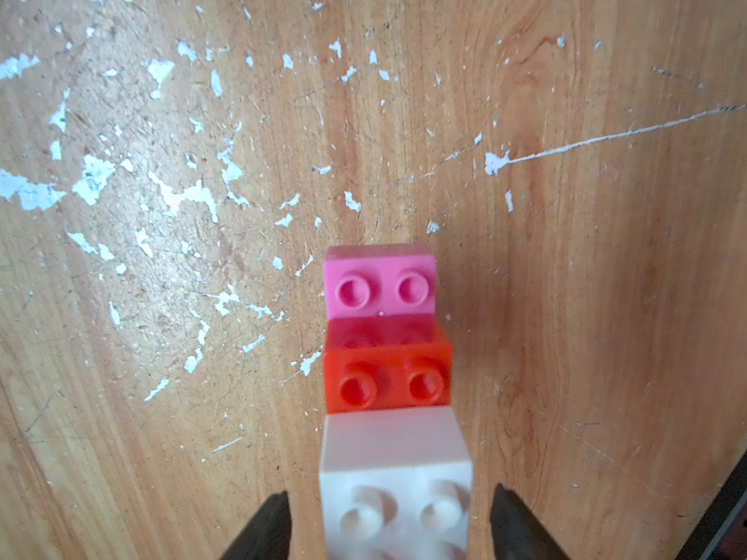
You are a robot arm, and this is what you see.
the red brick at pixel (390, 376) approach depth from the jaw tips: 0.4 inches.
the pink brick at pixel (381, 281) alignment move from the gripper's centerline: Left 0.1 inches, then up 1.9 inches.
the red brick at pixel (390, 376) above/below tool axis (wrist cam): Up 1.3 inches.
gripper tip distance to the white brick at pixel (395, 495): 0.9 inches.
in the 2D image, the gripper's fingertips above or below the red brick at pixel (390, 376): Below.
